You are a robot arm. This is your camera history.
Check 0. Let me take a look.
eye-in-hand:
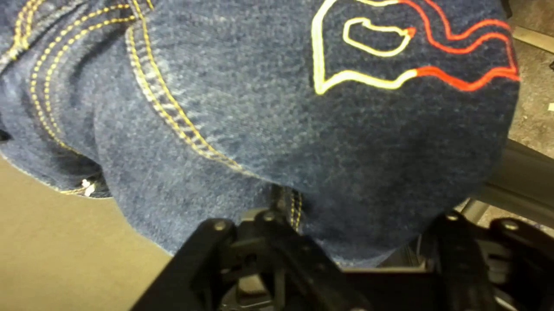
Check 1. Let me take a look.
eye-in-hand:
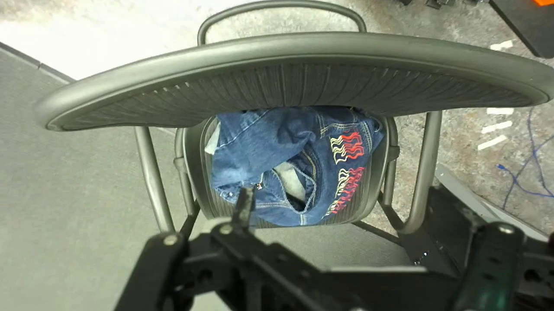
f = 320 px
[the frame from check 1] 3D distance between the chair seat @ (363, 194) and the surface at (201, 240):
30 inches
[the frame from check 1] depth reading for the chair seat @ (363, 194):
33 inches
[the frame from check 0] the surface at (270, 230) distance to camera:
4 inches
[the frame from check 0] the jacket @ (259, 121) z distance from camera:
5 inches
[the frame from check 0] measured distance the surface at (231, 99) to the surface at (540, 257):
4 inches
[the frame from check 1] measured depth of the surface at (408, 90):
12 inches
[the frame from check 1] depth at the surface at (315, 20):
43 inches
